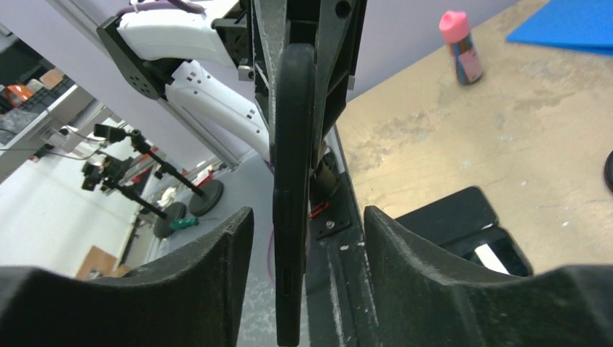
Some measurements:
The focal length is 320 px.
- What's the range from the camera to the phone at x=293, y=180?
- Around 11.8cm.
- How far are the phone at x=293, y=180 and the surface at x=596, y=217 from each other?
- Around 38.9cm.
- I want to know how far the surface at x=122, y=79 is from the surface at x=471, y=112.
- Around 77.8cm.
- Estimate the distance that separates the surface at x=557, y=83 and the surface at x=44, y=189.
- Around 317.6cm.
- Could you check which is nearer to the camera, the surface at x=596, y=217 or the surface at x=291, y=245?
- The surface at x=291, y=245.
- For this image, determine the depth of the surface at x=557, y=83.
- Around 46.9cm.
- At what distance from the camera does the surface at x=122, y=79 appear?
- Around 75.7cm.
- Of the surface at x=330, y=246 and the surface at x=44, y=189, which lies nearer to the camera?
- The surface at x=330, y=246.
